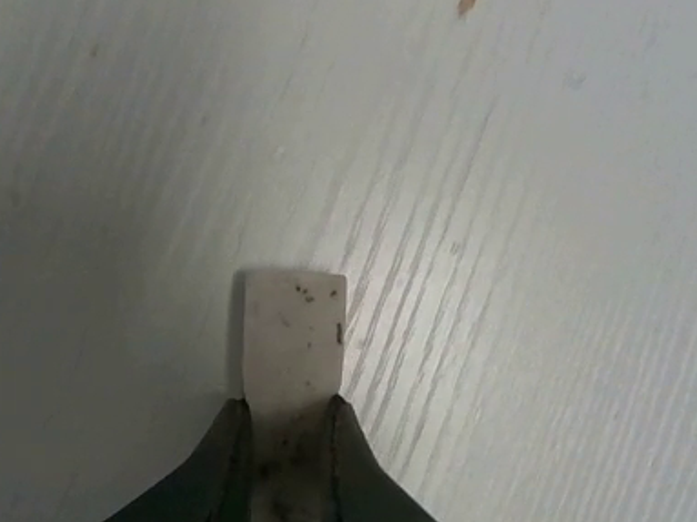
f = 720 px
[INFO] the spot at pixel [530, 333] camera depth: 0.159 meters.
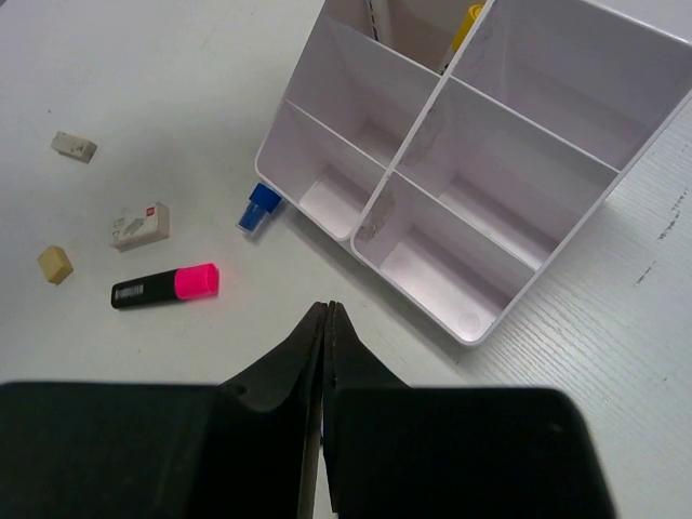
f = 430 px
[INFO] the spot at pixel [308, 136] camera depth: 0.306 meters.
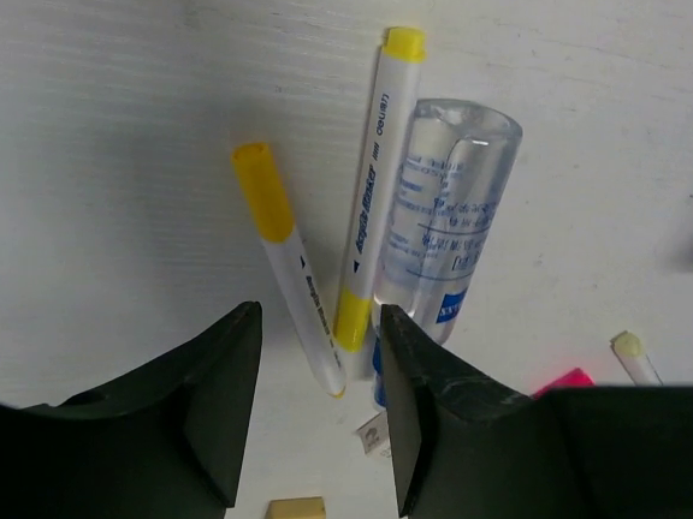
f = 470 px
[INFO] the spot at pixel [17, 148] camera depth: 0.128 meters.
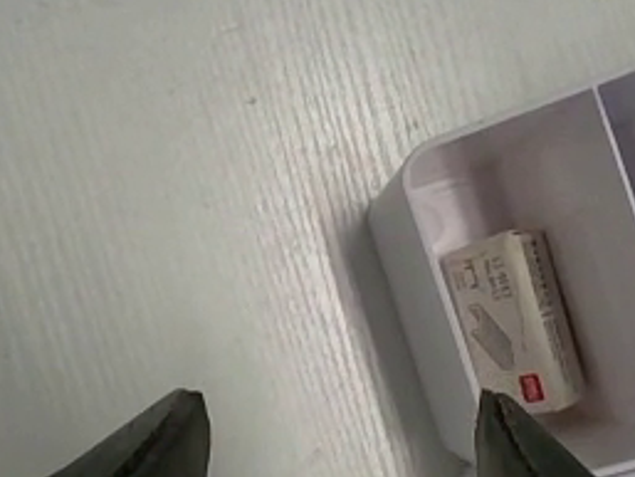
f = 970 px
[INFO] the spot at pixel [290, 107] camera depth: 0.321 meters.
